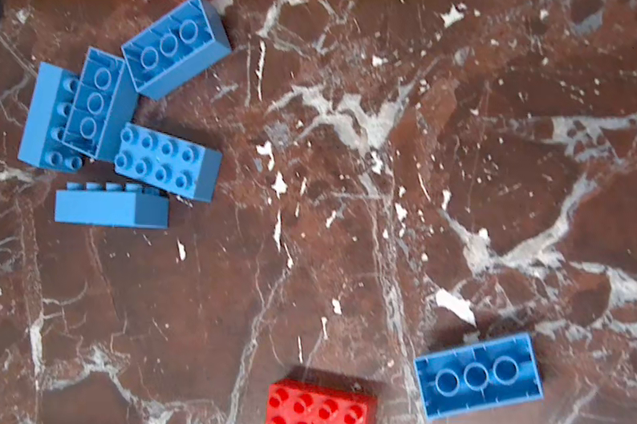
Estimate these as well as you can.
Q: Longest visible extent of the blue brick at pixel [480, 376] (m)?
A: 0.064 meters.
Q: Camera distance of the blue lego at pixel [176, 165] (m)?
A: 0.347 meters.
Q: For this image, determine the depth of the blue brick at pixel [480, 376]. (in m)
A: 0.294 meters.
